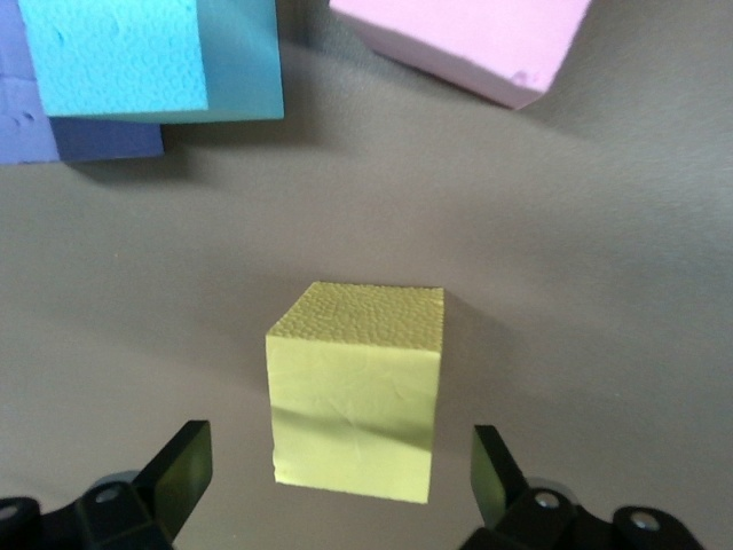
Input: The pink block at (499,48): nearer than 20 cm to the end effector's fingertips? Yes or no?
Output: yes
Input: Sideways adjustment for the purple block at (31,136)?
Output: left: 10.4 cm
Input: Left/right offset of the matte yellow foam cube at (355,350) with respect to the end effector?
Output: right: 0.6 cm
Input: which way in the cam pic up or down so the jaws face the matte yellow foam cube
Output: up
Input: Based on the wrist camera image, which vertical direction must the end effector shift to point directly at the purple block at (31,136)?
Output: up
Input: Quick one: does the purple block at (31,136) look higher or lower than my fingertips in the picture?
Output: higher
